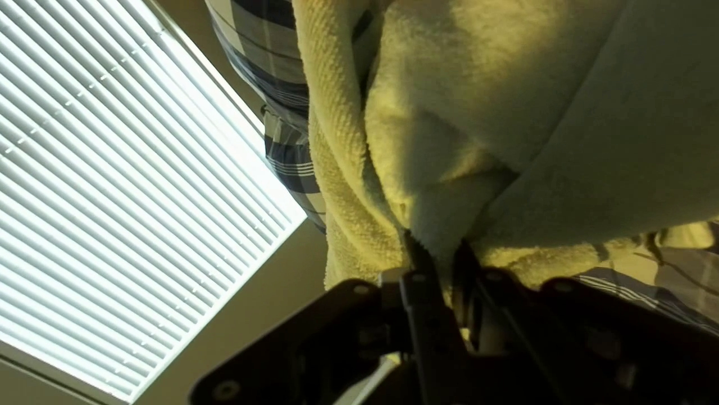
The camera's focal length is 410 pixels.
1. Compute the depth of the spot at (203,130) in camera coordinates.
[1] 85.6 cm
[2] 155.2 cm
2
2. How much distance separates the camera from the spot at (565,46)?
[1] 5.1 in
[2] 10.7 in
1
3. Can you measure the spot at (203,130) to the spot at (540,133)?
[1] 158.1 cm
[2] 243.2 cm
1
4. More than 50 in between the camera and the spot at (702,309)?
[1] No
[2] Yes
1
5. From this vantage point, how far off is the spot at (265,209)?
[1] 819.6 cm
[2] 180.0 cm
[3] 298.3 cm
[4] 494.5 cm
2
